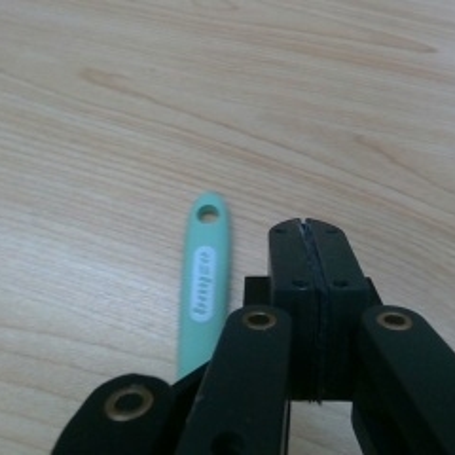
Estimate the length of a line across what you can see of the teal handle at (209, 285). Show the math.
Actual size ≈ 1.4 cm
Edges: (183, 284), (228, 286)
Apparent size = sqrt((228 - 183)^2 + (286 - 284)^2) = 45 px
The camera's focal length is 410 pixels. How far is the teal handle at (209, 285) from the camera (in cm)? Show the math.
Distance = focal length * actual size / apparent size = 410 * 1.4 / 45 = 12.8 cm
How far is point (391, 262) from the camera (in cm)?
14.1
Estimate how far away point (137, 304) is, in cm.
13.3
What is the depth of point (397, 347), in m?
0.066
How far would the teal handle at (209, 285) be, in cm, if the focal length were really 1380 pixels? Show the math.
Distance = focal length * actual size / apparent size = 1380 * 1.4 / 45 = 42.9 cm
